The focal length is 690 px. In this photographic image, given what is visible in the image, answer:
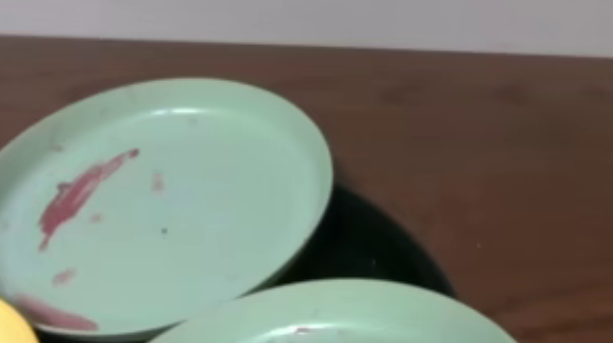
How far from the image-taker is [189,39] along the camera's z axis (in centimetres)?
60.1

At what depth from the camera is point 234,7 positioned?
0.578 metres

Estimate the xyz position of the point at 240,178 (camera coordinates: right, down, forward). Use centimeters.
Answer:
(-3.4, 0.4, 39.7)

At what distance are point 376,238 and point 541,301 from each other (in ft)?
0.291

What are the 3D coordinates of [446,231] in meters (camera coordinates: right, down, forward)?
(0.077, 0.033, 0.372)

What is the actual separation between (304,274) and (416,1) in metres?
0.290

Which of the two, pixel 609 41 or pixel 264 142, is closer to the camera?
pixel 264 142

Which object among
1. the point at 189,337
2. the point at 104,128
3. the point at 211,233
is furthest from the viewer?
the point at 104,128

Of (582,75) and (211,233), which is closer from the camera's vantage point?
(211,233)

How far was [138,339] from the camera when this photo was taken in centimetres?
31.3

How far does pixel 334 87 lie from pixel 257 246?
0.669 feet

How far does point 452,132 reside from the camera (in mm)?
462

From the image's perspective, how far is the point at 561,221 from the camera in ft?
1.227

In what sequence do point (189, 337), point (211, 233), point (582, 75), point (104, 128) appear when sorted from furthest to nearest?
1. point (582, 75)
2. point (104, 128)
3. point (211, 233)
4. point (189, 337)

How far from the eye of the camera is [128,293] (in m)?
0.341

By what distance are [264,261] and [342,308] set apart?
0.198ft

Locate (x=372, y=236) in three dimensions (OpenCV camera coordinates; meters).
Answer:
(0.035, 0.033, 0.357)

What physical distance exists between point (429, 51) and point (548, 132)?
0.150 meters

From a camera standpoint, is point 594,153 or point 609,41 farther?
point 609,41

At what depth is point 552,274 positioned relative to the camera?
0.338 meters

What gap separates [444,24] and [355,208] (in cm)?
24.6

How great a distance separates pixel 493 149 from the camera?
441 mm

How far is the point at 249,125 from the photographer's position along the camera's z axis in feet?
1.396
